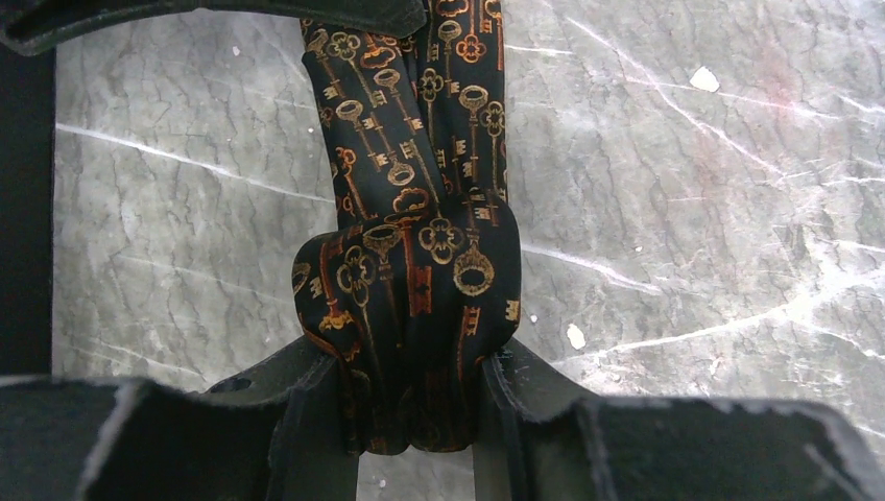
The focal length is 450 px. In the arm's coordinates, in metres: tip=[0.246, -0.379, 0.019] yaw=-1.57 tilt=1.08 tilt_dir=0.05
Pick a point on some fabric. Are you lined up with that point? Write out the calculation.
Fabric: at (407, 279)
Going straight down, the gripper lands at: (422, 306)
Error right in the picture ~ 0.001 m
Error up in the picture ~ 0.004 m
Picture right, in the arm's axes = (cos(yaw), sin(yaw)) = (cos(-1.57), sin(-1.57)) = (0.001, -1.000)
Picture up, in the arm's axes = (-sin(yaw), cos(yaw)) = (1.000, 0.001)
Move = error right * picture right + error up * picture up = 0.001 * (0.001, -1.000) + 0.004 * (1.000, 0.001) = (0.004, -0.001) m
Goal = tip + move = (0.246, -0.379) + (0.004, -0.001) = (0.250, -0.380) m
Length of the move = sqrt(0.004**2 + (-0.001)**2) = 0.004 m
Lined up (within 0.02 m)? 0.004 < 0.02, so yes
